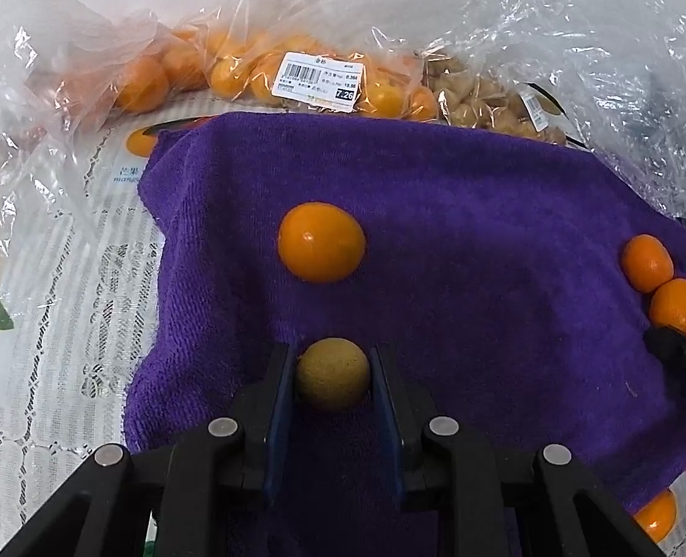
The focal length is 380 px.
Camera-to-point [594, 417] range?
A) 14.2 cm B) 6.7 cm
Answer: A
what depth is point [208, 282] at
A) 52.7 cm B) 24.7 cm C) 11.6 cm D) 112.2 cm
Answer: C
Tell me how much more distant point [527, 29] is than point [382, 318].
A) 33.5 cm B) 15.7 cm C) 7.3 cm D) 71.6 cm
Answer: C
